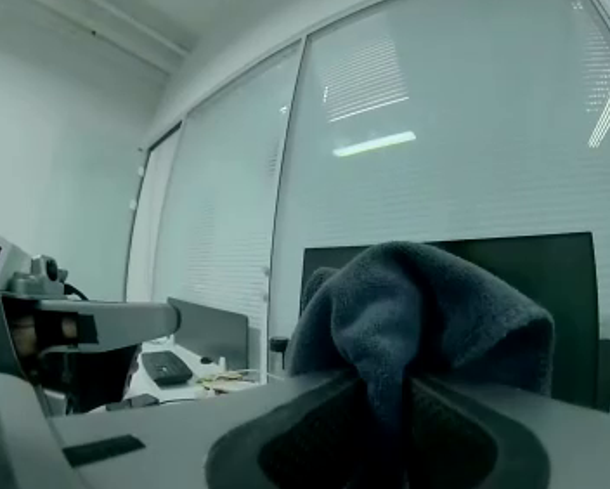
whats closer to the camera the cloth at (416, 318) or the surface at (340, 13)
the cloth at (416, 318)
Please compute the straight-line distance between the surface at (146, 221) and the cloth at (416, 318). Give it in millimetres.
2719 mm
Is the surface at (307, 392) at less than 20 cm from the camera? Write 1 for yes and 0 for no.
1
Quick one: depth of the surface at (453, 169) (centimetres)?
62.1 cm
